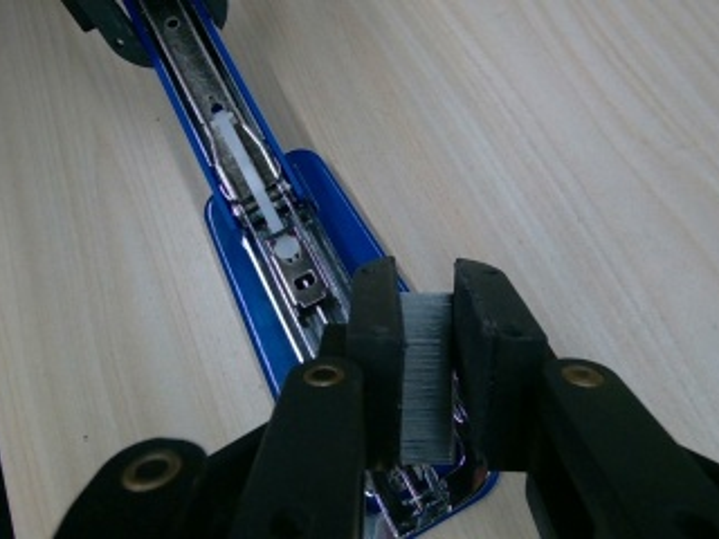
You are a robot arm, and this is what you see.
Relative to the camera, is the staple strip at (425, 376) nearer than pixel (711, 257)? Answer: Yep
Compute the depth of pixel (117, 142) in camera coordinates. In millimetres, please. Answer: About 208 mm
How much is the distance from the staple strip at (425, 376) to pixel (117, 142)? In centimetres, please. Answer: About 17.5 cm
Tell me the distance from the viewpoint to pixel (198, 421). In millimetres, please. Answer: About 171 mm
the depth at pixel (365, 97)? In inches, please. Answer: About 7.7 in
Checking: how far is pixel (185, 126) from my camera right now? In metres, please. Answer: About 0.167 m
